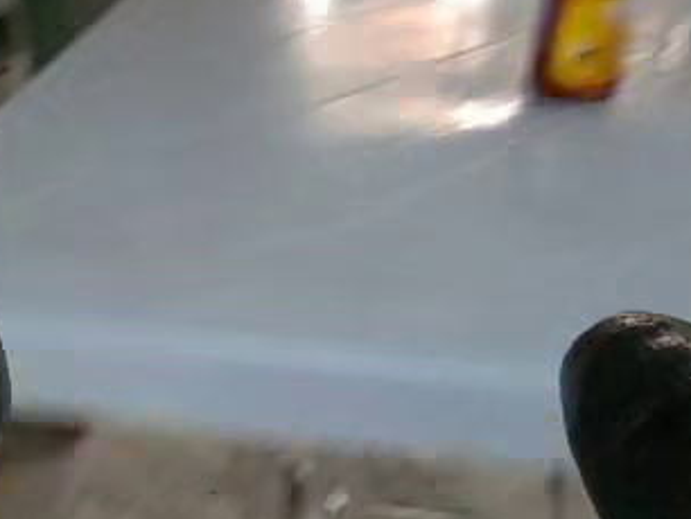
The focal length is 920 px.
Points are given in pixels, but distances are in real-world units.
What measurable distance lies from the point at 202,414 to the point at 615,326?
244 mm

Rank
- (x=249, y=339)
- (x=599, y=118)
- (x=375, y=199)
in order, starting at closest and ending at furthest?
(x=249, y=339) → (x=375, y=199) → (x=599, y=118)

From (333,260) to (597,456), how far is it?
280 mm

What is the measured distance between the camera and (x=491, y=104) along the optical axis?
1.748 feet

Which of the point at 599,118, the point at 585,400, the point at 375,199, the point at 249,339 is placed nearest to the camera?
the point at 585,400

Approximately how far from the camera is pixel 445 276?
36.7cm

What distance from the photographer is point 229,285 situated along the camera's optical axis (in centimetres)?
35.3

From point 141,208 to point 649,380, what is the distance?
347 mm

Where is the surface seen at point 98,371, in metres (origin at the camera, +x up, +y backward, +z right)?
(-0.041, -0.325, -0.090)

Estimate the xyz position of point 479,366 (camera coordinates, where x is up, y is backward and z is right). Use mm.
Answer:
(-36, -314, 44)

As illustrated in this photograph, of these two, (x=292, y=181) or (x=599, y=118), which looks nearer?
(x=292, y=181)

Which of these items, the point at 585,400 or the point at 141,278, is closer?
the point at 585,400

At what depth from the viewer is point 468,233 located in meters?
0.40

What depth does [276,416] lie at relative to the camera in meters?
0.32

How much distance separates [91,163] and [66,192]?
0.112 feet

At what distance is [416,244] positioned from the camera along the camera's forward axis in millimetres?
389

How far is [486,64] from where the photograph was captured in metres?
0.59

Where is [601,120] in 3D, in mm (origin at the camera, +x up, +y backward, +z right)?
(73, -515, 135)

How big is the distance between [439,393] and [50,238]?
18.3 cm

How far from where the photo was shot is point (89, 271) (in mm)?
361

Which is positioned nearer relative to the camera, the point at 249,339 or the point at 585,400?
the point at 585,400

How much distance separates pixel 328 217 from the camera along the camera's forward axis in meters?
0.41

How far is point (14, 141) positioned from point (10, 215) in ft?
0.31
